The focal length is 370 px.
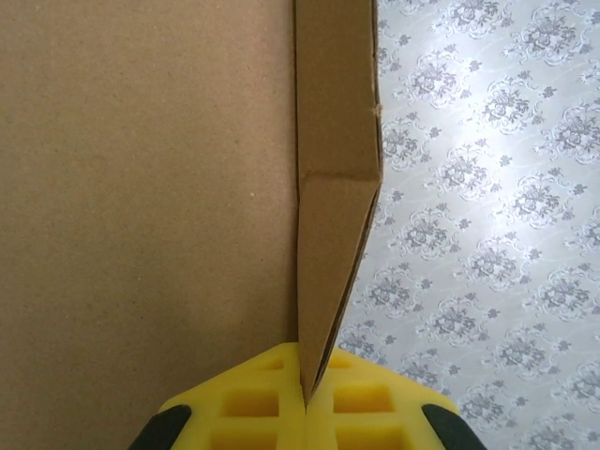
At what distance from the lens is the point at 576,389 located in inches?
17.23

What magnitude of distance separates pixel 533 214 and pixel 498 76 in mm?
166

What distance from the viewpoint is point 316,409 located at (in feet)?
0.205

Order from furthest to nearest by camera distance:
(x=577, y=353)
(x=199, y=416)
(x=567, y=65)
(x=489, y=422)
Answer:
(x=489, y=422) > (x=577, y=353) > (x=567, y=65) > (x=199, y=416)

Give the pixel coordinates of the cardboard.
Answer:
[141, 187]

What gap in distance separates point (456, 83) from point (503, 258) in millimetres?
216

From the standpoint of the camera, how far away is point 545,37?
0.408 metres

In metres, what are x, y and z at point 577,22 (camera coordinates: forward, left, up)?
(0.401, -0.305, 0.224)

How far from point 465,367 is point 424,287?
0.375ft

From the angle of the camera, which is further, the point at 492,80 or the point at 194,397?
the point at 492,80

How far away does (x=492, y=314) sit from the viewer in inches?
17.61

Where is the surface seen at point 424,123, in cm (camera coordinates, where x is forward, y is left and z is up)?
(44.1, -14.9, 12.4)

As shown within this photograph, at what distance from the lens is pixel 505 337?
447mm

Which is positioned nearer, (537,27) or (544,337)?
(537,27)

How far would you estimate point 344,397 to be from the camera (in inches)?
2.82

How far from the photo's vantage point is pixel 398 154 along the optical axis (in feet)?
1.477

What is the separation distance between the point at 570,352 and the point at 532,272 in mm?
106

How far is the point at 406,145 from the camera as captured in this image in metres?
0.448
